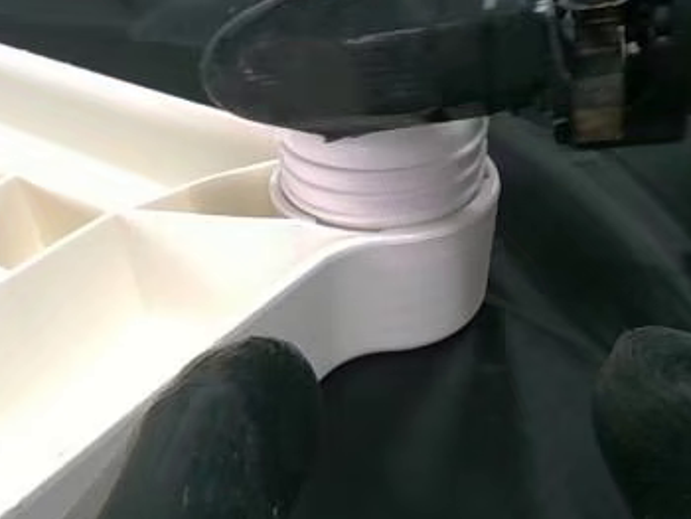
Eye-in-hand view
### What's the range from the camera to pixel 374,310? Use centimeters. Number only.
18.1

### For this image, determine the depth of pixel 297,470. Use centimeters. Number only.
8.9

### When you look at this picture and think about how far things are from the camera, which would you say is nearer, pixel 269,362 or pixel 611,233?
pixel 269,362

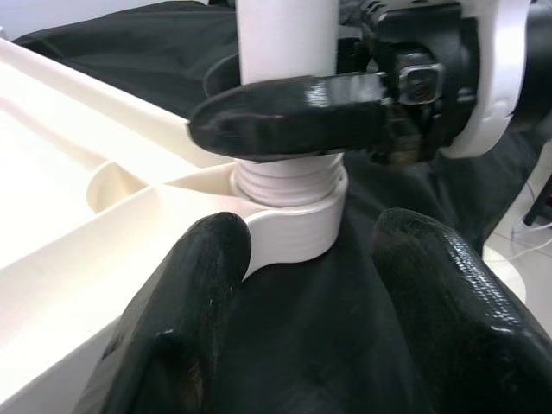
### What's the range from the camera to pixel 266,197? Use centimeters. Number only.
15.2

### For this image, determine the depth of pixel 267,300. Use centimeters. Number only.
15.4

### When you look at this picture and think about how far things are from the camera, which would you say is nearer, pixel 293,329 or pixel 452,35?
pixel 452,35

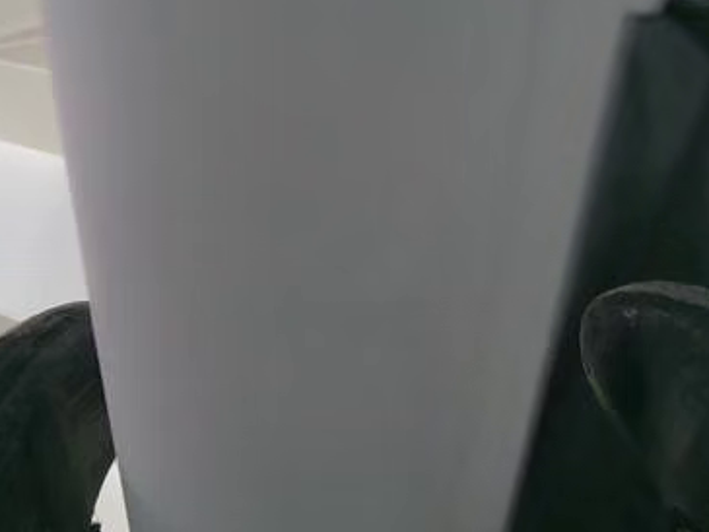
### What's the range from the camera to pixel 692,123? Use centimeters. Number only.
31.1

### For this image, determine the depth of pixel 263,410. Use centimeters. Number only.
6.0

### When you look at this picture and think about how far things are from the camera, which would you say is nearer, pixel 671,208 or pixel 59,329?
pixel 59,329

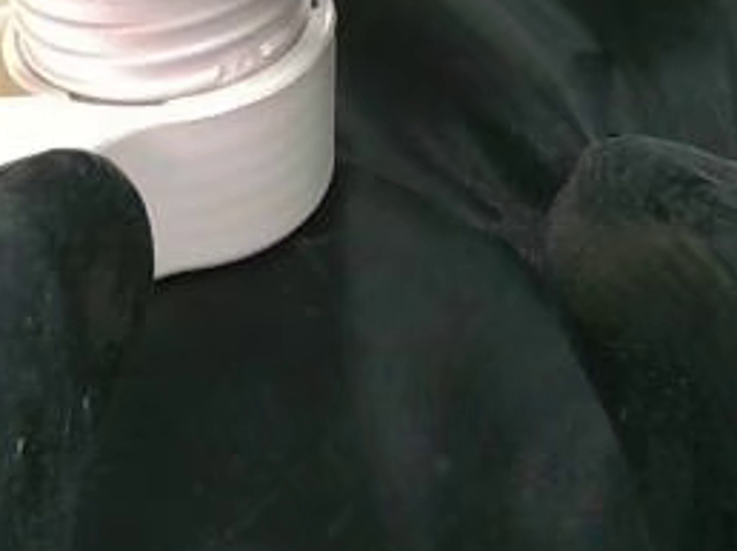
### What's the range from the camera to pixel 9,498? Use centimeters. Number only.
6.2

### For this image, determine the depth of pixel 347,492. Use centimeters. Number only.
15.3

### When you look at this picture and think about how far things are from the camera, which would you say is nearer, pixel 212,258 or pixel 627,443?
pixel 627,443

